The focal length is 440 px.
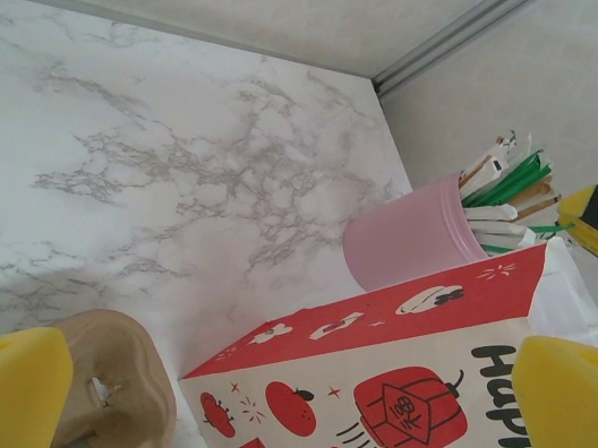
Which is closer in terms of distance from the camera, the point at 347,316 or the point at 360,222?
the point at 347,316

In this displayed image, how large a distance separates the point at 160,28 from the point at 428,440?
453 mm

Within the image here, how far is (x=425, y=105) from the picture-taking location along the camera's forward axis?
0.774 metres

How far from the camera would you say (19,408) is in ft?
0.257

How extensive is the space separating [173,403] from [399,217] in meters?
0.314

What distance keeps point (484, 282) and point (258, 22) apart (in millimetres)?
439

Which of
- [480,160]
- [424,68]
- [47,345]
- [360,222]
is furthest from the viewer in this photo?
[424,68]

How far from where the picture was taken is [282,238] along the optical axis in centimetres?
48.3

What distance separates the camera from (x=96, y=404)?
0.296 meters

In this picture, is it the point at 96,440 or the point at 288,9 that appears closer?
the point at 96,440

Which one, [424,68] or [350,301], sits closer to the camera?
[350,301]

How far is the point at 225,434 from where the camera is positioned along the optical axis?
0.329 m

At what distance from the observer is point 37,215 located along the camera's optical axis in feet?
1.039

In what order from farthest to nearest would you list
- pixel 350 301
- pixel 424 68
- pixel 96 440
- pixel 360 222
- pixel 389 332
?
pixel 424 68
pixel 360 222
pixel 350 301
pixel 96 440
pixel 389 332

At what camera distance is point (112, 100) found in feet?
1.289

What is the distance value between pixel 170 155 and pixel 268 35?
0.833 feet

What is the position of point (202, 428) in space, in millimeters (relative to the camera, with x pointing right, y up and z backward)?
(-76, -160, -346)

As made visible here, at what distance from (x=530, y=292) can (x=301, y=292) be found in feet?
0.982

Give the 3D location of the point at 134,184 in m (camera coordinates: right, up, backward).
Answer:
(-0.143, 0.034, -0.380)

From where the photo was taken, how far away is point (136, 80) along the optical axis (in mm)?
418

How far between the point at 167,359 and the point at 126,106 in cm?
22.8

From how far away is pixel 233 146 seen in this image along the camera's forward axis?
47.9 centimetres

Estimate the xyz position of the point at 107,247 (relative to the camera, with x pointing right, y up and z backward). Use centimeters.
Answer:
(-15.1, -1.8, -34.5)
